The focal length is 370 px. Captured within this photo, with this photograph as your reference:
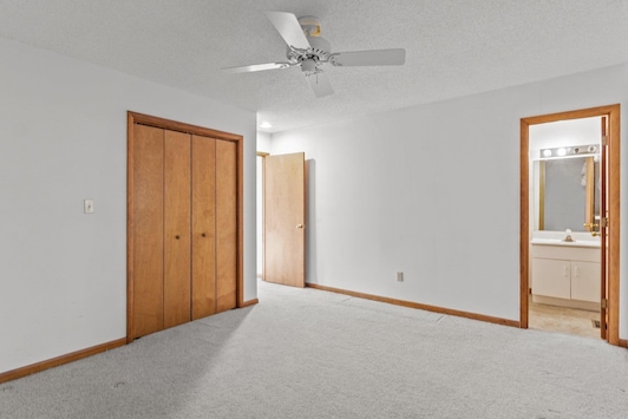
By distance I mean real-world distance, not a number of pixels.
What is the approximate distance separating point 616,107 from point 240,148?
11.9 feet

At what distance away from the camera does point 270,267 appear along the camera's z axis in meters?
5.76

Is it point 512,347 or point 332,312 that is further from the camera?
point 332,312

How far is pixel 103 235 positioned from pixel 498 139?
3818mm

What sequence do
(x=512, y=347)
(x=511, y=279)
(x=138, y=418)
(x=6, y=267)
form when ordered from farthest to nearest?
(x=511, y=279), (x=512, y=347), (x=6, y=267), (x=138, y=418)

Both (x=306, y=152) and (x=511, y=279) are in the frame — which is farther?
(x=306, y=152)

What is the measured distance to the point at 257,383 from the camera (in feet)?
8.09

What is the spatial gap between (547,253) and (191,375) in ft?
13.9

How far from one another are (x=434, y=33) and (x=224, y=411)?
9.00 feet

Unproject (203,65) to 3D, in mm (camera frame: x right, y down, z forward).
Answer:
(-913, -1188, 3023)

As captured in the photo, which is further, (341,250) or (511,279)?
(341,250)

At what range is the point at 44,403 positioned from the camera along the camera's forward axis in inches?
86.6

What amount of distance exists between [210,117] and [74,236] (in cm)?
183

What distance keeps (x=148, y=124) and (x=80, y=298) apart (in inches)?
64.2

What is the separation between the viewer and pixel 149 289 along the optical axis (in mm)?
3454

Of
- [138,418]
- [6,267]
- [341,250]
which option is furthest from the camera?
[341,250]

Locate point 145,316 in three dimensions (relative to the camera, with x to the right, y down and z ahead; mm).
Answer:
(-1582, 1009, 3413)

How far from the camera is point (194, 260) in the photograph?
388 centimetres

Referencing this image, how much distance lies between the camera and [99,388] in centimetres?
238

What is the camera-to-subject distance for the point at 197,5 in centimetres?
211

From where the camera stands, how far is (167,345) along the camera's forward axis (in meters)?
3.15

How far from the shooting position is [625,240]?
3.13m

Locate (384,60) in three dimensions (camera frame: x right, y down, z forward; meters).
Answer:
(0.43, -0.91, 2.26)
